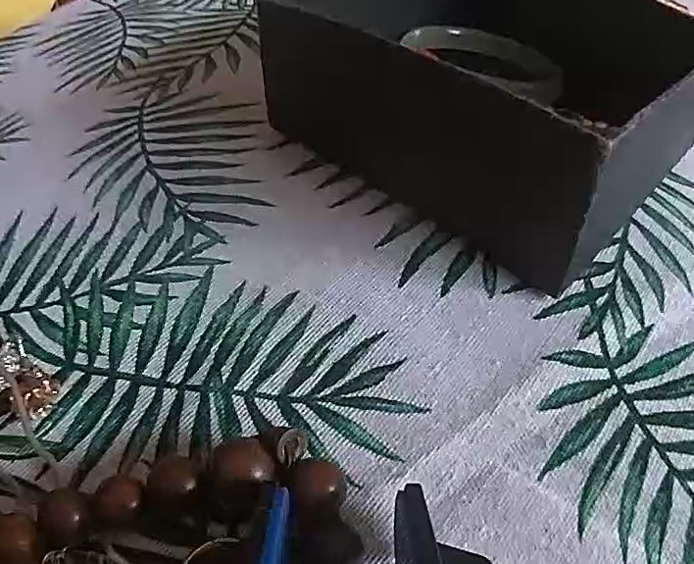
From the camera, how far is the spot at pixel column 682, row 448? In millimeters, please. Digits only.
136
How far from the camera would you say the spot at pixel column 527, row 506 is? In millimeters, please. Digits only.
129
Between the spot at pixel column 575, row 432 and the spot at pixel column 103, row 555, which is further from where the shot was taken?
spot at pixel column 575, row 432
